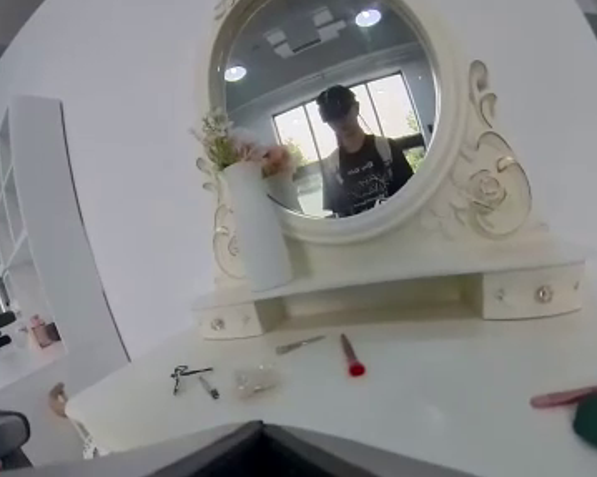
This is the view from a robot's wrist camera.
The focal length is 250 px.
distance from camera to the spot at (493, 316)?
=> 31.1 centimeters.
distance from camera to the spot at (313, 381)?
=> 27.0 centimeters.
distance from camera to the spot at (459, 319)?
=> 34.2 centimeters.
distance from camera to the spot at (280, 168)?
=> 52.5 centimeters.
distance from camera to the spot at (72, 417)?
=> 25.5 centimeters.
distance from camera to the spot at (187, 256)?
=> 65.3 centimeters.
